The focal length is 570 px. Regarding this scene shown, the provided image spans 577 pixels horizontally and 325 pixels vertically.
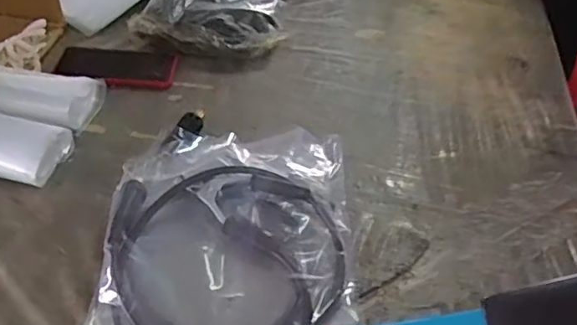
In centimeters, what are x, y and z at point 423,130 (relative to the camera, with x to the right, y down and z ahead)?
(18.0, -4.3, 76.9)

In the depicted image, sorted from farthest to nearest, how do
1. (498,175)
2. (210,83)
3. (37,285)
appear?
1. (210,83)
2. (498,175)
3. (37,285)

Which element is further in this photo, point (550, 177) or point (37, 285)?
point (550, 177)

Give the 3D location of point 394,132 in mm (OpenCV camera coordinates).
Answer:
(142, -40, 772)

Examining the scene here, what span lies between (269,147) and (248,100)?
0.142m

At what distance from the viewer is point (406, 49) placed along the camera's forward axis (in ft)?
3.052

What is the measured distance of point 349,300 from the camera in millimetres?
560

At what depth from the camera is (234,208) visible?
63.7 cm

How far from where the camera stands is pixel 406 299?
56.8 cm

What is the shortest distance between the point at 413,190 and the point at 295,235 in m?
0.174

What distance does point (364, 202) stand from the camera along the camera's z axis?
66.2 cm

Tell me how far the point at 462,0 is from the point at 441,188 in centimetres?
52.2

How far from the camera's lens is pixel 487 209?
66.9cm

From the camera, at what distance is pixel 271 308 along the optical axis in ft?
1.759

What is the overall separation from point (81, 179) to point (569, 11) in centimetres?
106.0

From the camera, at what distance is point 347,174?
2.284ft

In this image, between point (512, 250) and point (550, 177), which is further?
point (550, 177)

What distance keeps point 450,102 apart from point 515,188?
0.588 ft

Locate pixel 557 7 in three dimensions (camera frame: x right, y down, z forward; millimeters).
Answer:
(571, -328, 1224)

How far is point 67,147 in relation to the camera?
2.239 ft

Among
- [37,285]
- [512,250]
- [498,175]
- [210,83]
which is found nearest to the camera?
[37,285]

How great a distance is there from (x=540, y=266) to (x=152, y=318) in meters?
0.400
